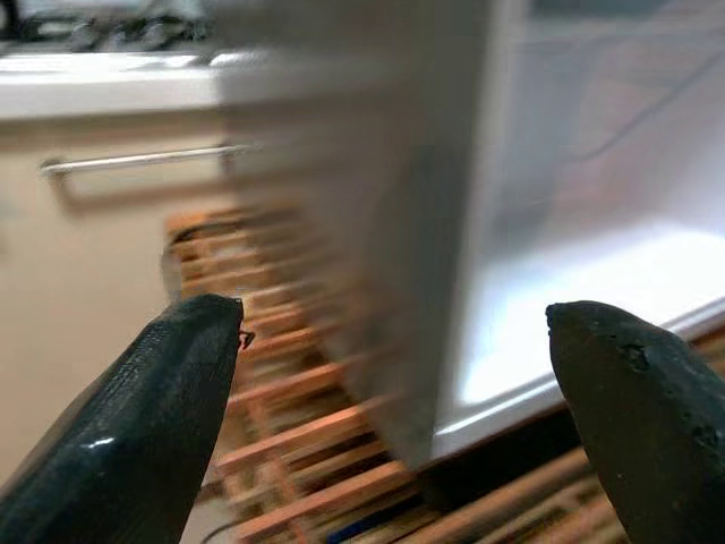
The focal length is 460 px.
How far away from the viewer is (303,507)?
0.913 ft

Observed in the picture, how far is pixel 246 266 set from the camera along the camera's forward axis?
0.471 m

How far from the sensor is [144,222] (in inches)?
21.52

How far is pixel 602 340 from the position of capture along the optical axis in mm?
79

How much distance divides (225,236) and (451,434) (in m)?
0.367

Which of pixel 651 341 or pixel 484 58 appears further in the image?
pixel 484 58

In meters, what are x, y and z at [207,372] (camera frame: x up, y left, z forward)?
(-0.018, 0.026, 0.077)

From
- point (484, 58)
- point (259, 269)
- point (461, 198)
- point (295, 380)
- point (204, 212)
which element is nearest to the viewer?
point (484, 58)

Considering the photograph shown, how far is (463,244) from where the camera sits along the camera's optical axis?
0.651 feet

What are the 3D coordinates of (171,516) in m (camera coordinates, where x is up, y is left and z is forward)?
(-0.036, 0.028, 0.067)

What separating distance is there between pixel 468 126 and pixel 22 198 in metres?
0.513

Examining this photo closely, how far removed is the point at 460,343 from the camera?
0.225m

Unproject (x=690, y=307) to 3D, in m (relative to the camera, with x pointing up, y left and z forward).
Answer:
(-0.034, -0.274, 0.384)

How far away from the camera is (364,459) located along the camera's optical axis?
1.033 feet

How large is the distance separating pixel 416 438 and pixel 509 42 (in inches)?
8.26

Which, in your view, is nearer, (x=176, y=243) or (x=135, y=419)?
(x=135, y=419)

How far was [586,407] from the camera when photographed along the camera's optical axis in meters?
0.085

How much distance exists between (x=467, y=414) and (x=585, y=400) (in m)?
0.192

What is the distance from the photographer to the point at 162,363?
0.066 m

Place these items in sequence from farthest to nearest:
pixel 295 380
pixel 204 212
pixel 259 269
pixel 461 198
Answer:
pixel 204 212
pixel 259 269
pixel 295 380
pixel 461 198

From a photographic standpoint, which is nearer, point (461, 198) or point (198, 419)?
point (198, 419)

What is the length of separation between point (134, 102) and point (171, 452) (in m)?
0.511

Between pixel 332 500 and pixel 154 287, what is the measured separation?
41.1 centimetres
